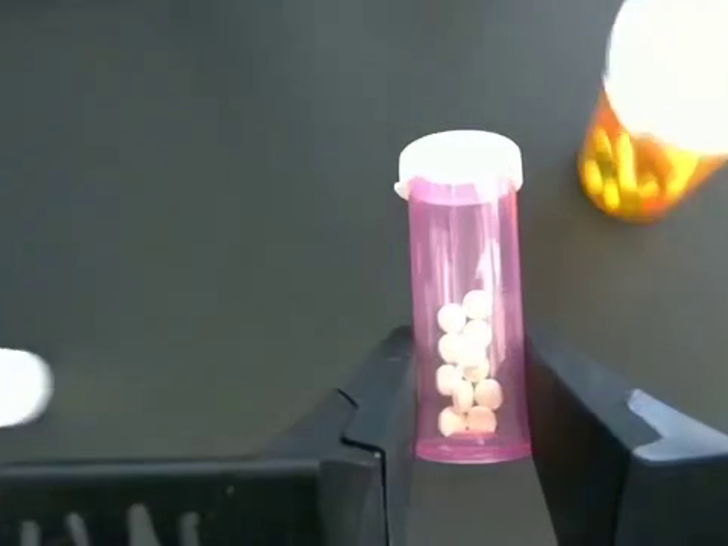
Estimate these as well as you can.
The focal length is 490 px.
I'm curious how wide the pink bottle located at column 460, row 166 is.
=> About 21 millimetres, judging by the image.
